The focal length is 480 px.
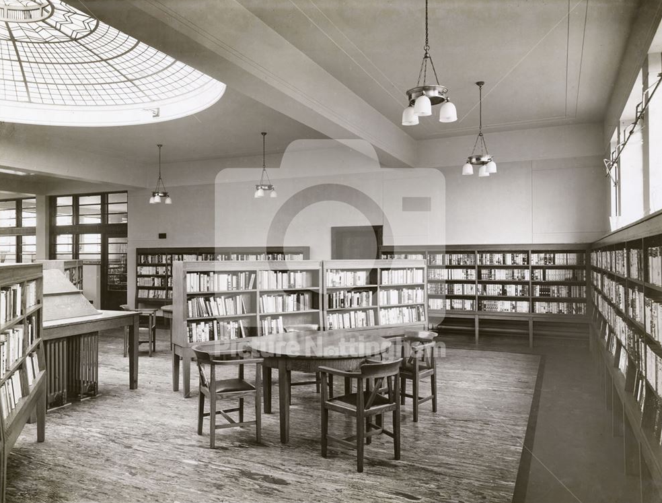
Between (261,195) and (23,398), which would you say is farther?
(261,195)

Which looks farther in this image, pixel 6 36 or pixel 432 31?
pixel 6 36

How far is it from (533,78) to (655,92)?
211 cm

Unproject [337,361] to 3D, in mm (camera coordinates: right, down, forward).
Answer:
(56, 961, 4184)

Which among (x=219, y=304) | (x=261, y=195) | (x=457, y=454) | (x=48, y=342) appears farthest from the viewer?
(x=261, y=195)

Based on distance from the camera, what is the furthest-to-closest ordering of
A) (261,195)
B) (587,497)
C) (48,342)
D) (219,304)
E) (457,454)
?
(261,195) > (219,304) > (48,342) > (457,454) > (587,497)

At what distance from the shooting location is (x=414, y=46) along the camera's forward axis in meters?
5.66

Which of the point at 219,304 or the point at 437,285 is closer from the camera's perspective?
the point at 219,304

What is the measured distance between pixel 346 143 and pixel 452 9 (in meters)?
3.94

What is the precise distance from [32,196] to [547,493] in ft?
50.5

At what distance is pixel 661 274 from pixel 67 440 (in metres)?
4.70

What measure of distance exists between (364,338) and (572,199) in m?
6.10

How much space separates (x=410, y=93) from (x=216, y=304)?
11.4 ft

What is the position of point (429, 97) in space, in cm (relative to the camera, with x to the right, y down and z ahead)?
(92, -144, 450)

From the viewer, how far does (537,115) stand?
848 cm

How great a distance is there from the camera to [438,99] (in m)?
4.55

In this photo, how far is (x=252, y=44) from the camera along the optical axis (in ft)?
15.9

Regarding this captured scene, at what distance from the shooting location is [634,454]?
3.61 metres

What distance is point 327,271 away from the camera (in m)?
7.05

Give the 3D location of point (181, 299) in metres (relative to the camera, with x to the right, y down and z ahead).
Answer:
(-1.81, 0.58, 5.85)

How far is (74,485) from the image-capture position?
11.1 ft

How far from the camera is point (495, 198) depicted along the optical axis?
32.1 ft

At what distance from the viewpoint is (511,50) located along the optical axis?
5.81m
